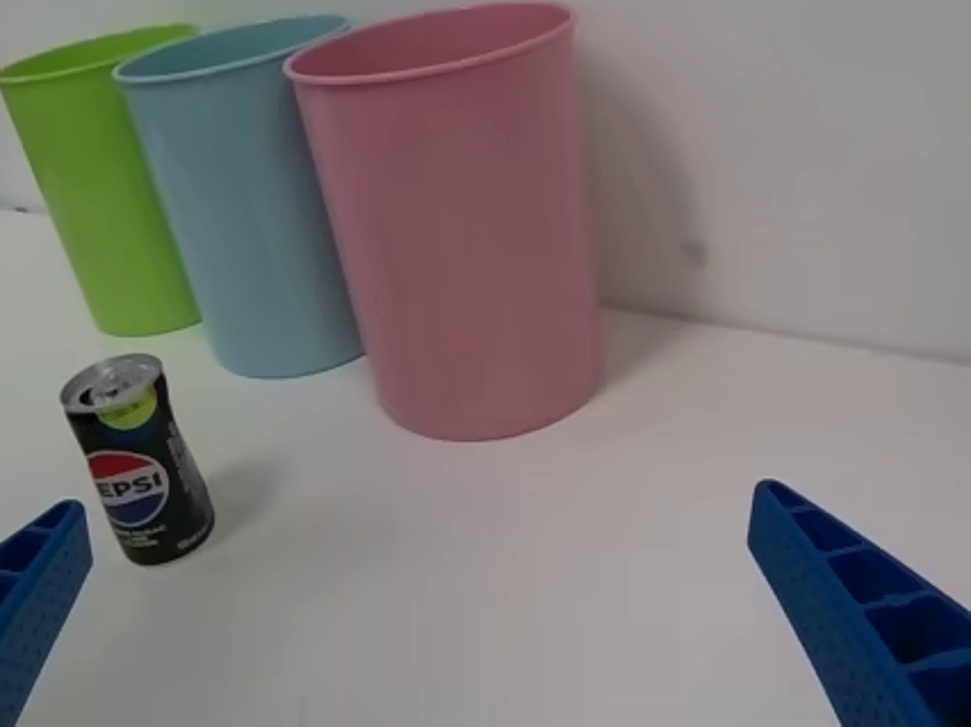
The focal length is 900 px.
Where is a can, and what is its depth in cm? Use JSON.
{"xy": [140, 459], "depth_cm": 44.7}
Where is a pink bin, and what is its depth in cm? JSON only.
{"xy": [459, 213], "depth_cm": 46.3}
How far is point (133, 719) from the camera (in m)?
0.39
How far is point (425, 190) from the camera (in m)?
0.46
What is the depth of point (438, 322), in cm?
49.3
